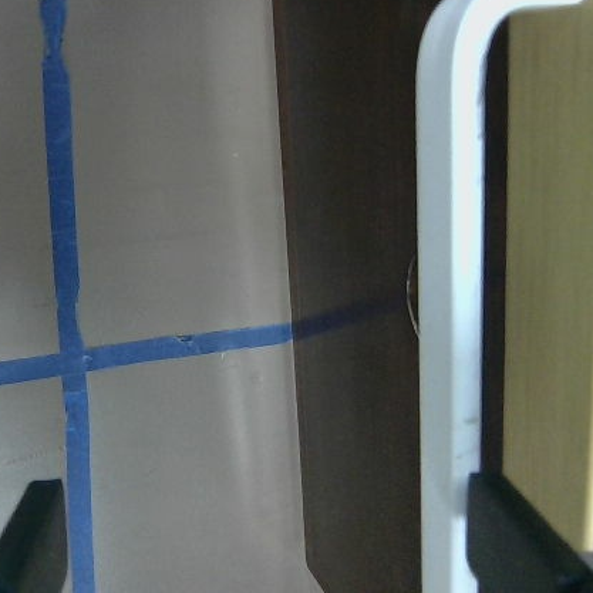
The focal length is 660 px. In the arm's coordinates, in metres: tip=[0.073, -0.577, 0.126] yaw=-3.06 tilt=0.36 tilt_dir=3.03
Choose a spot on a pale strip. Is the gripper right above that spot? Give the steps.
Pale strip: at (562, 194)
Spot straight below the gripper: (126, 329)
Error right in the image ≈ 0.071 m
Error up in the image ≈ 0.069 m
Image right, in the arm's axes = (cos(yaw), sin(yaw)) = (cos(-3.06), sin(-3.06)) = (-0.997, -0.082)
Image up, in the arm's axes = (-sin(yaw), cos(yaw)) = (0.082, -0.997)
Move = error right × image right + error up × image up = 0.071 × (-0.997, -0.082) + 0.069 × (0.082, -0.997) = (-0.065, -0.075) m
Target = tip + move = (0.073, -0.577) + (-0.065, -0.075) = (0.008, -0.652) m
Distance to move = √((-0.065)² + (-0.075)²) = 0.099 m
Lined up (within 0.02 m)? 0.099 ≥ 0.02, so no
